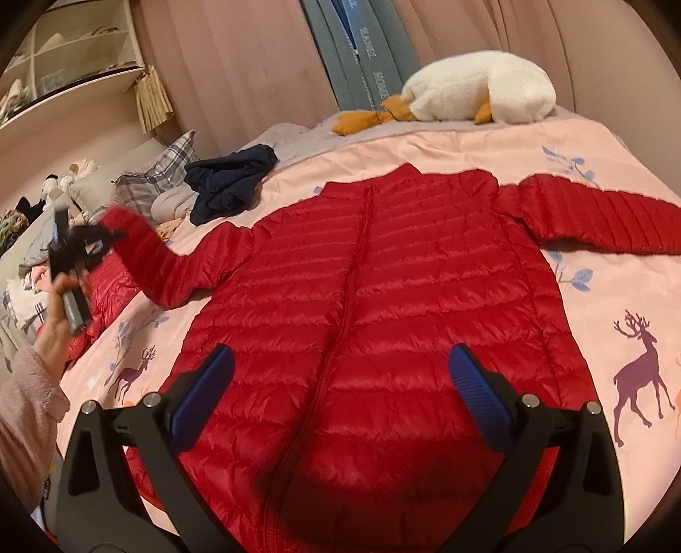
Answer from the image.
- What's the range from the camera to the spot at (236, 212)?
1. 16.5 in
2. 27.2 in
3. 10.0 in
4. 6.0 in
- 2.
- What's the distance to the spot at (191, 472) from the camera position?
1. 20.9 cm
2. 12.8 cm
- 2.
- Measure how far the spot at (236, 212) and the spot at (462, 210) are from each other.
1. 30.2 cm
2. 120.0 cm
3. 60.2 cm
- 3.
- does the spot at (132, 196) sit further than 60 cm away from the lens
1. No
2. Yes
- 2.
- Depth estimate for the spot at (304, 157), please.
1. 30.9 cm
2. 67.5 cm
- 2.
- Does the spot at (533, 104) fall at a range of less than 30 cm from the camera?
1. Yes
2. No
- 2.
